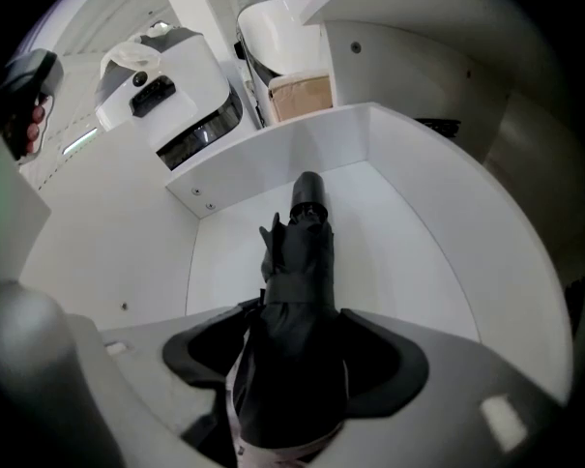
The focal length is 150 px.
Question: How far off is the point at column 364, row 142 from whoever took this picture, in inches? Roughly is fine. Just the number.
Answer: 7

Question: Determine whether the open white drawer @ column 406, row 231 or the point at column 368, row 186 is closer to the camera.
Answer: open white drawer @ column 406, row 231

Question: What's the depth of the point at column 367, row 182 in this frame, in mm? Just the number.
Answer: 188

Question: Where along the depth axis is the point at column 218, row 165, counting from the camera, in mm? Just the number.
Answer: 178

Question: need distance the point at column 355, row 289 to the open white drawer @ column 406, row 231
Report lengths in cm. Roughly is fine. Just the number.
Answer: 9

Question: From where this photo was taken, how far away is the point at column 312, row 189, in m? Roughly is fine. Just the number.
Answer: 0.15

